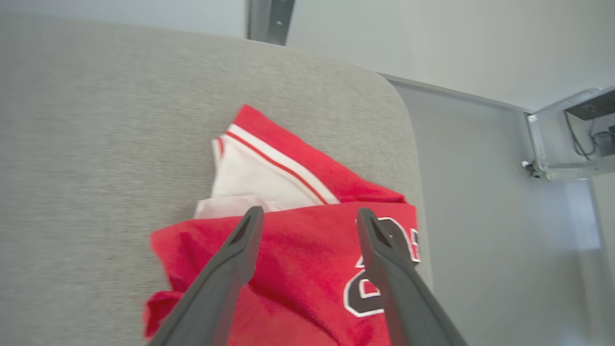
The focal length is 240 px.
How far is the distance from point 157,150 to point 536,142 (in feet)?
4.007

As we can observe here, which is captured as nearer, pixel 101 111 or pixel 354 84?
pixel 101 111

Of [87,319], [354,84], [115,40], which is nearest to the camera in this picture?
[87,319]

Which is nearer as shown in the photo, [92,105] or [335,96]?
[92,105]

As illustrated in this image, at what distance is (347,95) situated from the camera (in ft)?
0.984

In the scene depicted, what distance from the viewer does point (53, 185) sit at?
0.170 meters

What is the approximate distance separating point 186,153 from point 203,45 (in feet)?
0.409

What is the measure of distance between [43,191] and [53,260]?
51mm

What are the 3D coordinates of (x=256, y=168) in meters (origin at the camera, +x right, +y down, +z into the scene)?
(-0.048, -0.004, 0.224)

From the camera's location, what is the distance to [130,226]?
179 millimetres

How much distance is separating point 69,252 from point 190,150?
11.2 cm

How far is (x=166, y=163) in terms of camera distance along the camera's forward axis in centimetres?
19.9

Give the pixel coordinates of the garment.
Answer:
[288, 259]

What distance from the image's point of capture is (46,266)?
0.511 ft

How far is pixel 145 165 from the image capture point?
0.194m

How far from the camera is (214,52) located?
25.0 centimetres

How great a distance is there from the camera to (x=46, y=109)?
184 mm

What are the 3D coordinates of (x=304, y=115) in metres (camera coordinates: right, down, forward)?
(-0.003, -0.064, 0.262)
